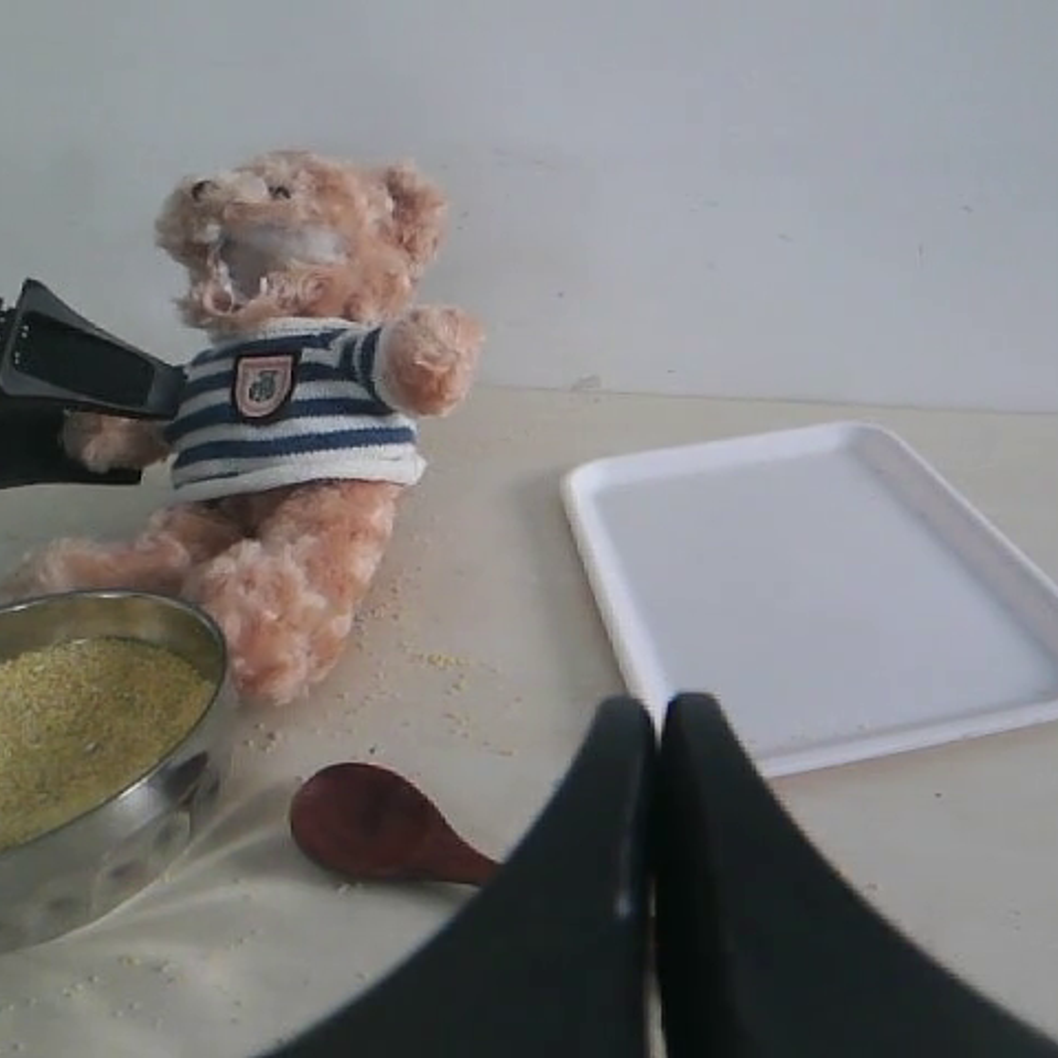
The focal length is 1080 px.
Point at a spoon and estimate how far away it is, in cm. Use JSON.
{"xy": [366, 825], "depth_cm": 37.5}
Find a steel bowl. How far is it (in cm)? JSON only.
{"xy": [34, 891], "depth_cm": 31.1}
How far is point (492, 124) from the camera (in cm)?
64.5
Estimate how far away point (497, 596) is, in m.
0.51
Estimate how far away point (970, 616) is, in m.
0.48
